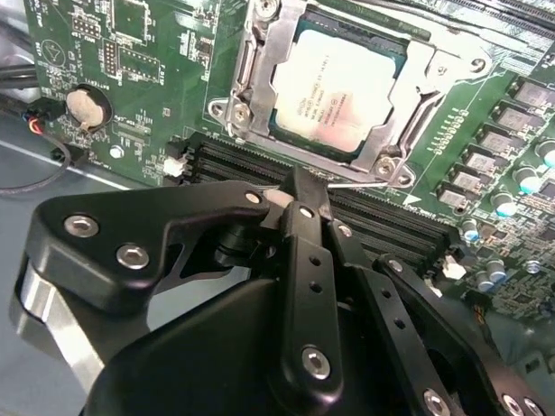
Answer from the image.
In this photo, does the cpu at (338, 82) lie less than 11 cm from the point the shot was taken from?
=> no
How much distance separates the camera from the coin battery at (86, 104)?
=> 17.9 cm
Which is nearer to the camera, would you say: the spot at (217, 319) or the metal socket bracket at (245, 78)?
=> the spot at (217, 319)
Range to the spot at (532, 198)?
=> 16.2 cm
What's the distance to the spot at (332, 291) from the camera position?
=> 8.7 cm
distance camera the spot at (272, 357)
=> 6.8 cm
